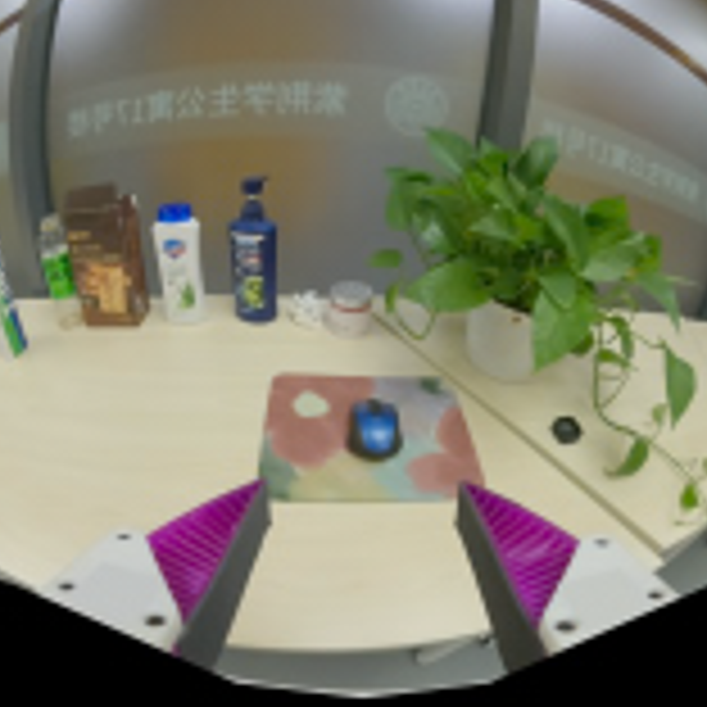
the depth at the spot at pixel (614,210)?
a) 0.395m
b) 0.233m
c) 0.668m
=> a
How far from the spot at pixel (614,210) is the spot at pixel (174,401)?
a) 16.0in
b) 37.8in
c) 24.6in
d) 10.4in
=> c
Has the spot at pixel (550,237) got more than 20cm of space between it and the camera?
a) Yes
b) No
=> a
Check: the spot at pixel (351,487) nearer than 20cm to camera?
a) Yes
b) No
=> b
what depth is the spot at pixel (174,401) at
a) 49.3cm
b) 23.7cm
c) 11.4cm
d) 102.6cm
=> a
